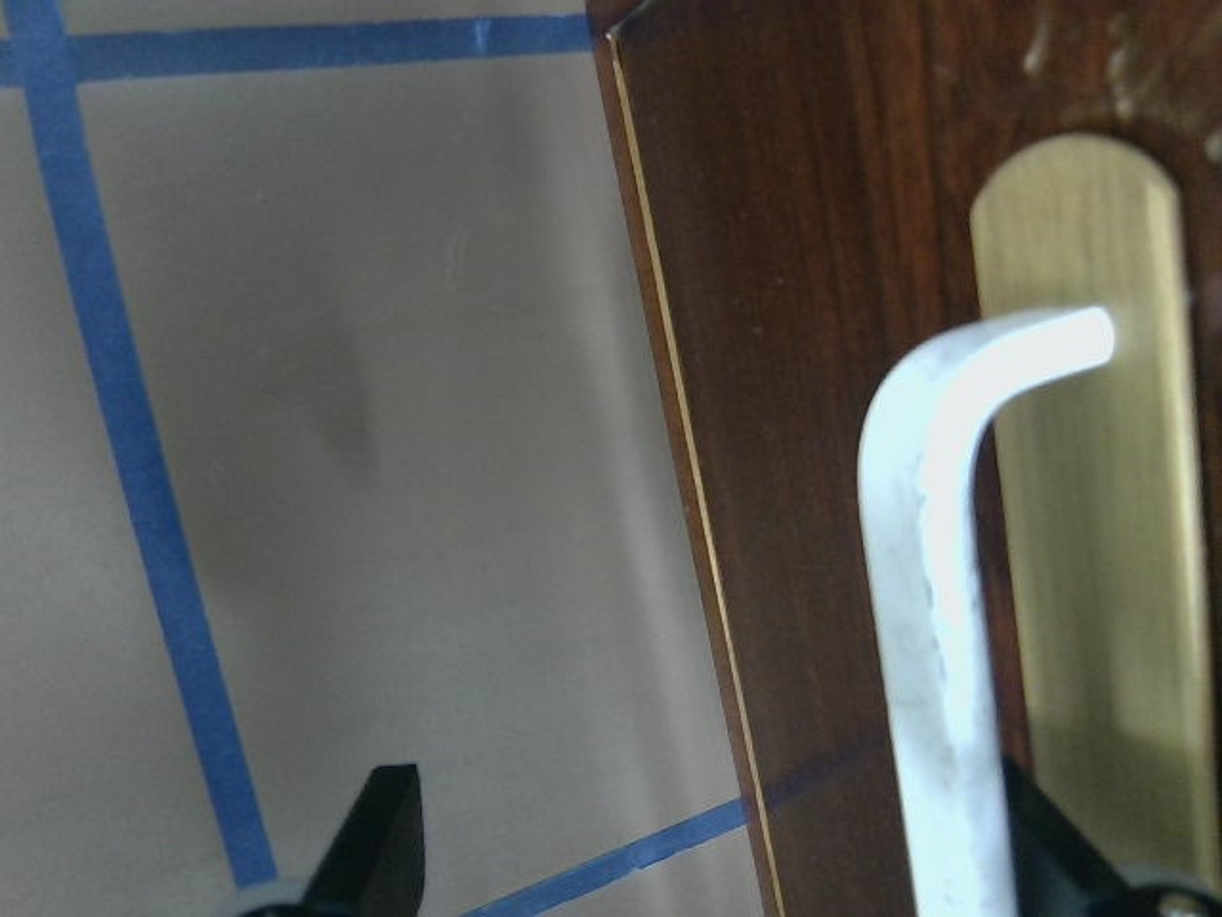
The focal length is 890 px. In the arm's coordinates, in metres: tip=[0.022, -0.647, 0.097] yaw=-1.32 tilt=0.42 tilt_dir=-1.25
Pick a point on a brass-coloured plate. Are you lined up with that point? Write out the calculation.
Brass-coloured plate: pixel (1108, 478)
Where the gripper would land: (520, 639)
Offset right in the image ≈ 0.036 m
Offset up in the image ≈ 0.058 m
Image right, in the arm's axes = (cos(yaw), sin(yaw)) = (cos(-1.32), sin(-1.32)) = (0.248, -0.969)
Image up, in the arm's axes = (-sin(yaw), cos(yaw)) = (0.969, 0.248)
Move = offset right × image right + offset up × image up = 0.036 × (0.248, -0.969) + 0.058 × (0.969, 0.248) = (0.065, -0.020) m
New position = tip + move = (0.022, -0.647) + (0.065, -0.020) = (0.087, -0.667) m
Distance to move = √(0.065² + (-0.020)²) = 0.068 m
Lined up (within 0.02 m)? 0.068 ≥ 0.02, so no
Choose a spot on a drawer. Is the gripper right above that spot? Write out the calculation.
Drawer: pixel (821, 478)
Where the gripper would land: (520, 639)
Offset right in the image ≈ 0.048 m
Offset up in the image ≈ 0.050 m
Image right, in the arm's axes = (cos(yaw), sin(yaw)) = (cos(-1.32), sin(-1.32)) = (0.248, -0.969)
Image up, in the arm's axes = (-sin(yaw), cos(yaw)) = (0.969, 0.248)
Move = offset right × image right + offset up × image up = 0.048 × (0.248, -0.969) + 0.050 × (0.969, 0.248) = (0.060, -0.034) m
New position = tip + move = (0.022, -0.647) + (0.060, -0.034) = (0.082, -0.681) m
Distance to move = √(0.060² + (-0.034)²) = 0.069 m
Lined up (within 0.02 m)? 0.069 ≥ 0.02, so no
